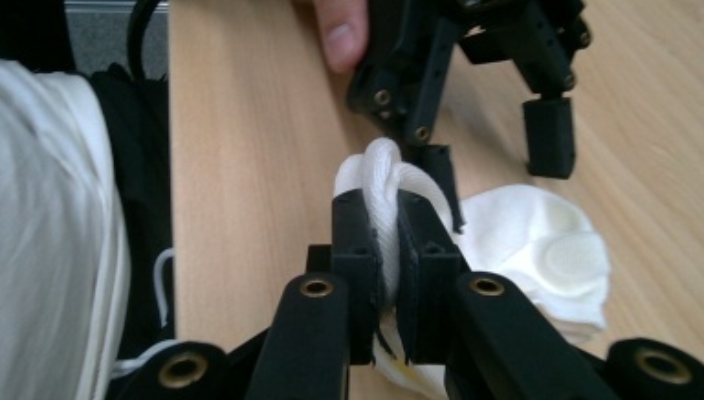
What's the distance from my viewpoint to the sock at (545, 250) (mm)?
163
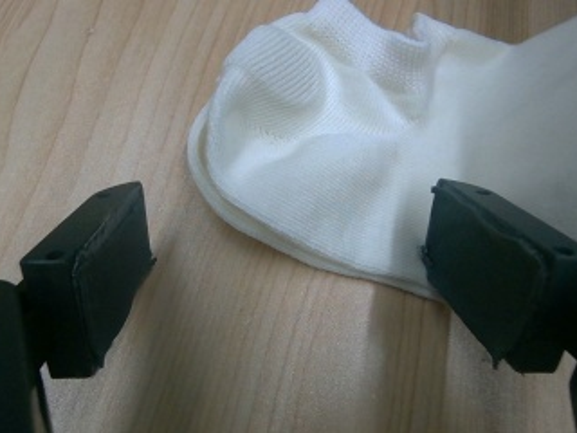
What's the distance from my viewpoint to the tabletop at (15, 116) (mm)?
116
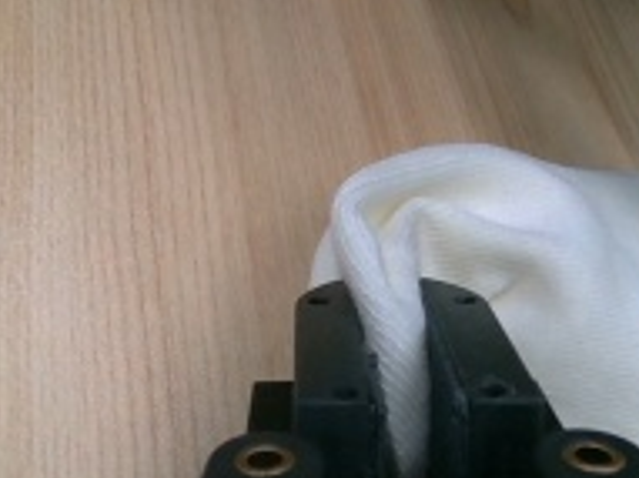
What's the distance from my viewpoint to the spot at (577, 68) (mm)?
159
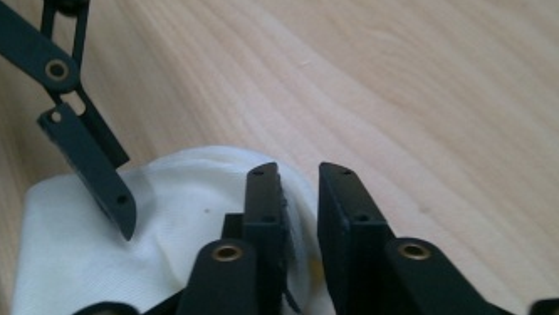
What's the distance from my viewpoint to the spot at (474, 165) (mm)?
149
